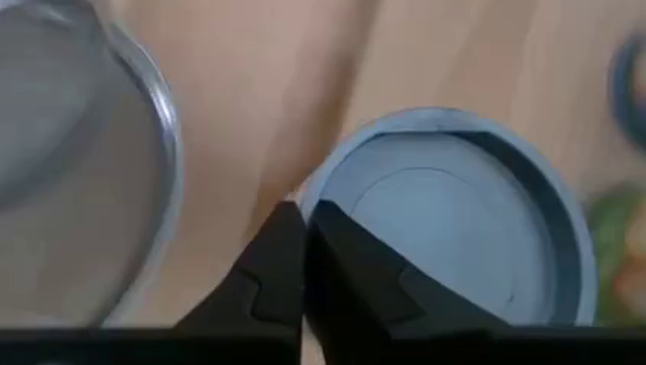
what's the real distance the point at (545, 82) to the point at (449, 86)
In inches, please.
Roughly 1.9in
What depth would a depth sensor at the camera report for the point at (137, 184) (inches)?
Roughly 7.1in
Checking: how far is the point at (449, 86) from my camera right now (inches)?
Roughly 9.0in
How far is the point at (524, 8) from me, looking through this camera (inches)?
Roughly 9.4in
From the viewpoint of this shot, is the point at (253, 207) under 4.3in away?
No
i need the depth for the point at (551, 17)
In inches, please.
Roughly 9.5in
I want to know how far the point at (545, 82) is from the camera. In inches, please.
Roughly 9.5in
